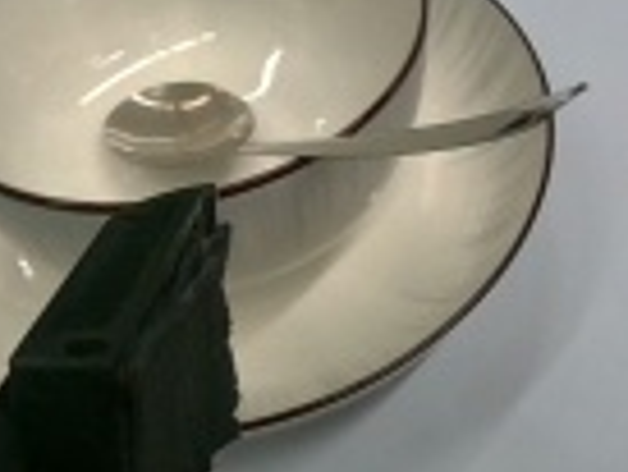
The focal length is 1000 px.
Out of the point at [552, 309] and the point at [621, 57], closest to the camera is the point at [552, 309].
Comparing how far the point at [93, 213] and the spoon near [181, 126] are from the camera, the farther is the spoon near [181, 126].
Taking depth into account, the spoon near [181, 126] and the point at [93, 213] are 3.0 inches apart.
The z-distance from the camera to the point at [575, 153] is 10.9 inches.
A straight line from the point at [575, 153] to the point at [460, 171] would be 1.7 inches long.
A straight line from the point at [258, 71] to the point at [552, 309] would be 3.9 inches long.
Measured in 3D, the distance from the point at [621, 57] to the point at [584, 249] is 3.0 inches.
From where the picture was taken, the point at [460, 171] is about 9.9 inches away.
